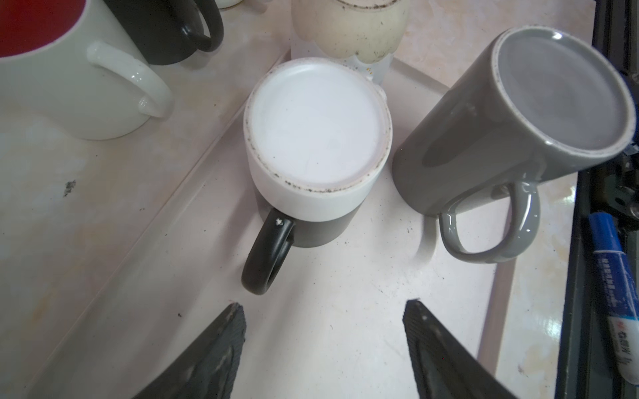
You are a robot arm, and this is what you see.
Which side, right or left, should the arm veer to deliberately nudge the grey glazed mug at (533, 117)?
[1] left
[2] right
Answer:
[2] right
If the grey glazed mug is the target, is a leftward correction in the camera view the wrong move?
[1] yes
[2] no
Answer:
[1] yes
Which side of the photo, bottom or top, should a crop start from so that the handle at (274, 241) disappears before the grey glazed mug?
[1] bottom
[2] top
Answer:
[1] bottom
